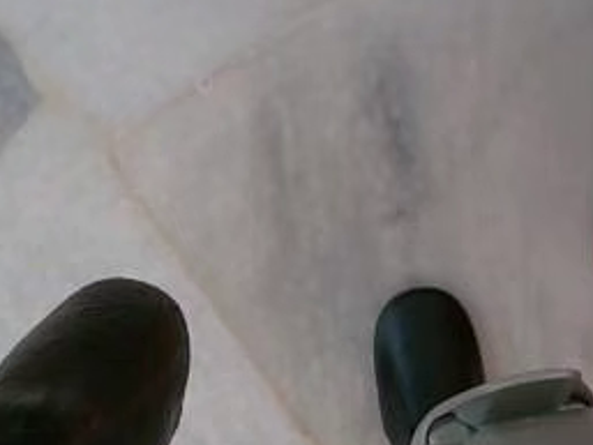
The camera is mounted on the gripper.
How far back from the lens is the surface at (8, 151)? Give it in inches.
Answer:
Approximately 24.7 inches.
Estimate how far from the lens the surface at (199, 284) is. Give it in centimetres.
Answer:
Maybe 61.8 centimetres.
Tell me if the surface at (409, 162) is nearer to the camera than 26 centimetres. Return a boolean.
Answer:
False
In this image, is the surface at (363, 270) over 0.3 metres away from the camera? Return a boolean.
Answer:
True
